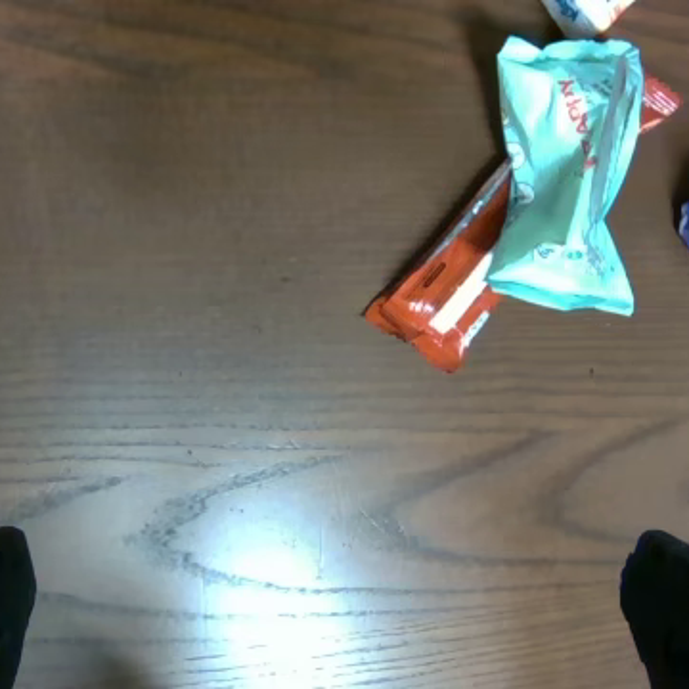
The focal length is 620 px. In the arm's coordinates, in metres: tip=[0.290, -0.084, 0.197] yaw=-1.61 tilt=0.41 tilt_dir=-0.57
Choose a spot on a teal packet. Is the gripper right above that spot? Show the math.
Teal packet: pixel (573, 83)
Where the gripper would land: (228, 372)
Error right in the image ≈ 0.140 m
Error up in the image ≈ 0.128 m
Image right, in the arm's axes = (cos(yaw), sin(yaw)) = (cos(-1.61), sin(-1.61)) = (-0.039, -0.999)
Image up, in the arm's axes = (-sin(yaw), cos(yaw)) = (0.999, -0.039)
Move = error right · image right + error up · image up = 0.140 · (-0.039, -0.999) + 0.128 · (0.999, -0.039) = (0.122, -0.145) m
Goal = tip + move = (0.290, -0.084) + (0.122, -0.145) = (0.412, -0.229) m
Length of the move = √(0.122² + (-0.145)²) = 0.189 m
Lined up (within 0.02 m)? 0.189 ≥ 0.02, so no
